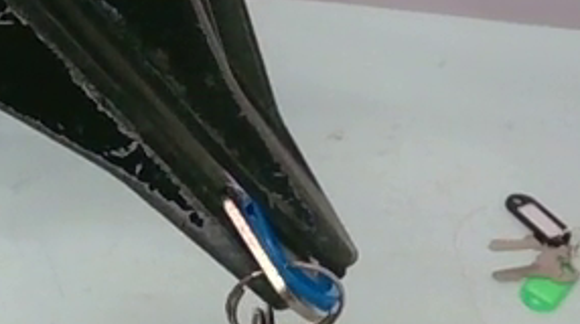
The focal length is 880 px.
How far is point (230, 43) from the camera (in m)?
0.148
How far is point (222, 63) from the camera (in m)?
0.116
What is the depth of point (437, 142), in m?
0.582
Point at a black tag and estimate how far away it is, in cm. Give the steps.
Pixel: (540, 221)
Endpoints: (515, 195), (564, 244)
Span in the image = sqrt((564 - 515)^2 + (244 - 195)^2) = 69 px
Real span: about 4.4 cm
Distance from the camera = focal length * real span / span in the image = 880 * 4.4 / 69 = 56.1 cm
